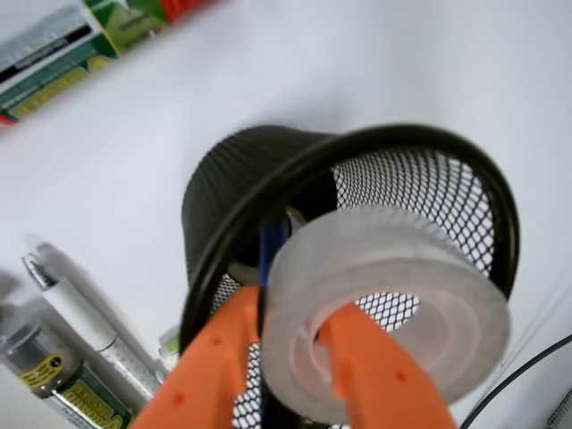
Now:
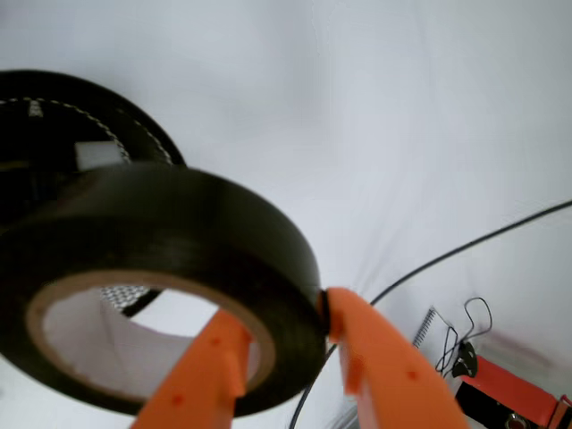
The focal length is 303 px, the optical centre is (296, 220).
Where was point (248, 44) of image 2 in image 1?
[470, 36]
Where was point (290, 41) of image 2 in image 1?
[514, 27]
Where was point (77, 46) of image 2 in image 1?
[304, 61]
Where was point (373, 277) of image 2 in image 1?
[555, 313]
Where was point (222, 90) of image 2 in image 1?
[435, 97]
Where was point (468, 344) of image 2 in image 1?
out of view
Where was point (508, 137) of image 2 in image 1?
out of view
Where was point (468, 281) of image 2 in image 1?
out of view
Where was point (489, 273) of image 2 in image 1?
out of view
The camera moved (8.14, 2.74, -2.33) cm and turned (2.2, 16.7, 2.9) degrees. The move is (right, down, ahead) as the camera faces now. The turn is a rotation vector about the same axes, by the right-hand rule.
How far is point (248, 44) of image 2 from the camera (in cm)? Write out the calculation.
Same point in image 1: (470, 36)
Lens distortion: small
Without the rotation = (470, 36) rotated by (-2.2, -16.7, -2.9) degrees = (357, 64)
Shift in x = 357 - 248 = 109 px
Pixels from centre = 357 - 296 = 61 px
Depth = (focal length * move right - pixels from centre * move ahead) / shift = (303 * 8.14 - 61 * (-2.33)) / 109 = (2466.42 - (-142.13)) / 109 = 2608.55 / 109 = 23.9 cm
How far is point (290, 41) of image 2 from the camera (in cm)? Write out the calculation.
Same point in image 1: (514, 27)
Lens distortion: small
Without the rotation = (514, 27) rotated by (-2.2, -16.7, -2.9) degrees = (390, 61)
Shift in x = 390 - 290 = 100 px
Pixels from centre = 390 - 296 = 94 px
Depth = (focal length * move right - pixels from centre * move ahead) / shift = (303 * 8.14 - 94 * (-2.33)) / 100 = (2466.42 - (-219.02)) / 100 = 2685.44 / 100 = 26.9 cm
